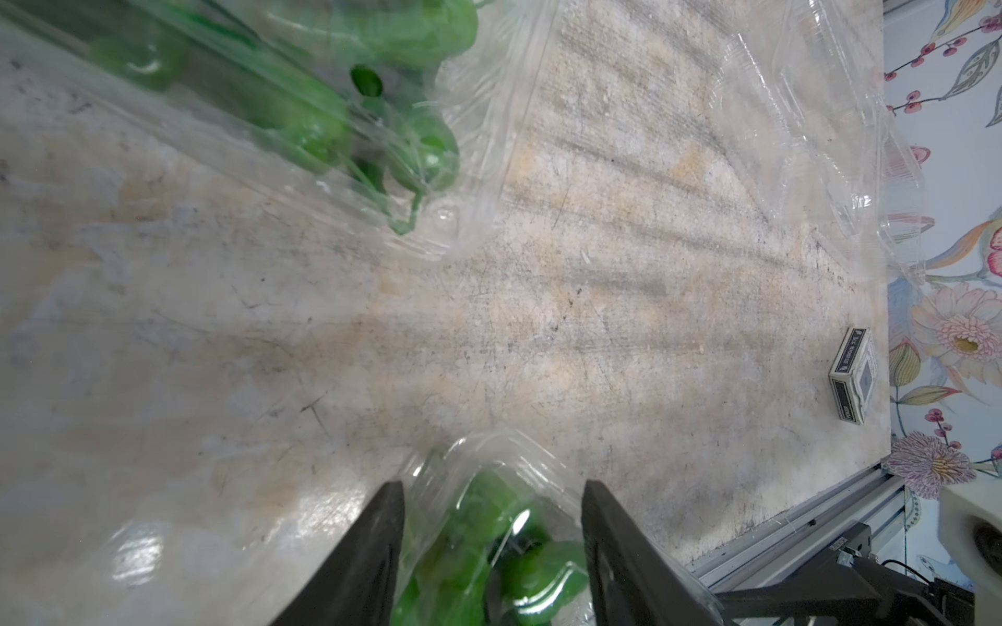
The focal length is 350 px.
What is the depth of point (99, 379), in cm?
10.4
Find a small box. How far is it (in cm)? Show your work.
Pixel: (854, 370)
Endpoints: (840, 416), (868, 328)
Apparent size = sqrt((868 - 840)^2 + (416 - 328)^2) = 92 px
Actual size ≈ 10.6 cm
Depth = focal length * actual size / apparent size = 350 * 10.6 / 92 = 40.3 cm
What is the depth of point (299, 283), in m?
0.131
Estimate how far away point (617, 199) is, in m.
0.223
